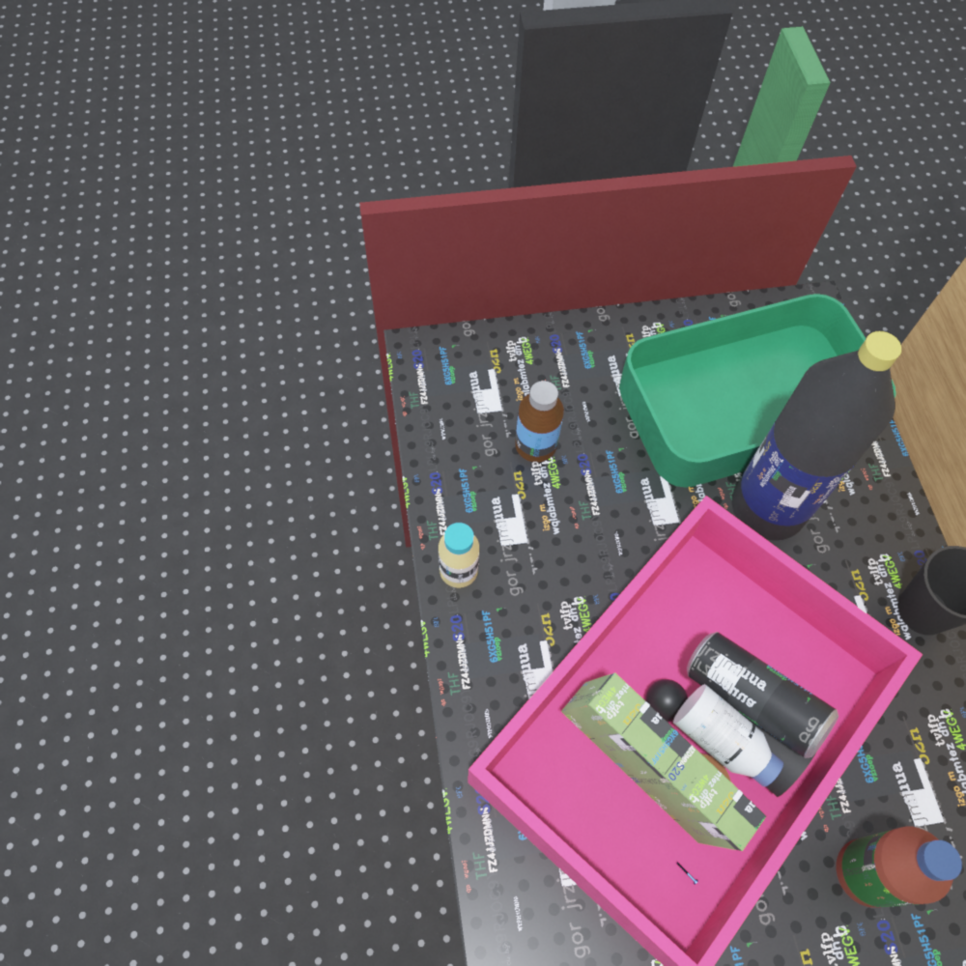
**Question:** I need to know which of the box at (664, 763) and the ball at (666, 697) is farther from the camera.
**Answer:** ball

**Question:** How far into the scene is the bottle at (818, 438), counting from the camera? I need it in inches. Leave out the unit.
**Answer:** 32.3

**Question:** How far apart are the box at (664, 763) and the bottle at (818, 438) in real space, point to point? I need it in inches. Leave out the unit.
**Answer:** 12.9

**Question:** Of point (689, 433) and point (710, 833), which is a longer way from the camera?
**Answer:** point (689, 433)

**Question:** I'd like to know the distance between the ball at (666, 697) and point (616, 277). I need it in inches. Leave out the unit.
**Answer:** 24.4

